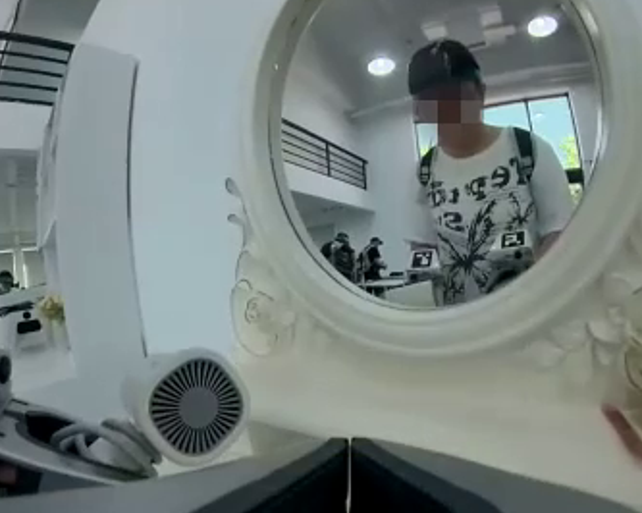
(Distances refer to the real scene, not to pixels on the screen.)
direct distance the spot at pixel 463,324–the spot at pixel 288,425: 20.9 cm
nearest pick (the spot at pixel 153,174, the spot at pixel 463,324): the spot at pixel 463,324
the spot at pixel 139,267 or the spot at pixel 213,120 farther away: the spot at pixel 139,267
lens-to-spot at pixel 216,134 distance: 54.0 cm
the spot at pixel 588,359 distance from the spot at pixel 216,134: 65.8 cm
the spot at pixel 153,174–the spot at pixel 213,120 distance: 33.5 cm
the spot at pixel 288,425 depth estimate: 27.2 cm
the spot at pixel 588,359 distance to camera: 20.1 cm
